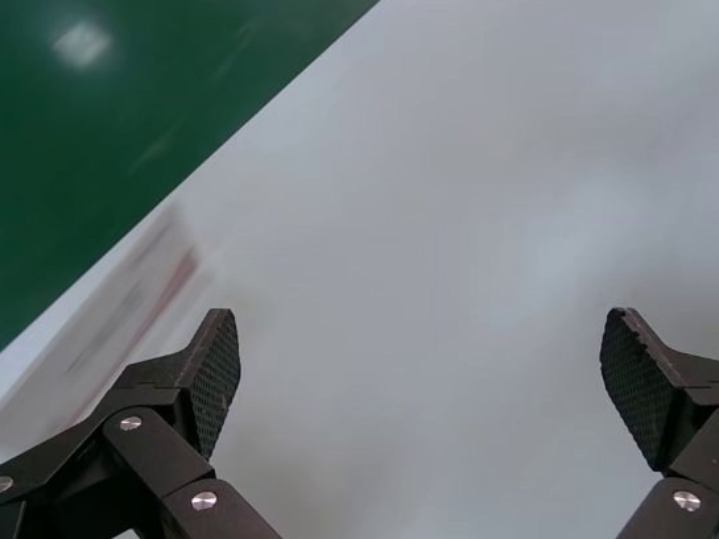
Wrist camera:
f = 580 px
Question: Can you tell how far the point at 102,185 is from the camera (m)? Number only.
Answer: 0.510

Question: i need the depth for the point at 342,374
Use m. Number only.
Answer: 0.482

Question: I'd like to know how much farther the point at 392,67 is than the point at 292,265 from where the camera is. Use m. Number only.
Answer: 0.101

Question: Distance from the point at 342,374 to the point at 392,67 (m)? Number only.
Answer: 0.332

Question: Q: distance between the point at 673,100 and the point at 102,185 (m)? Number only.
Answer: 0.622

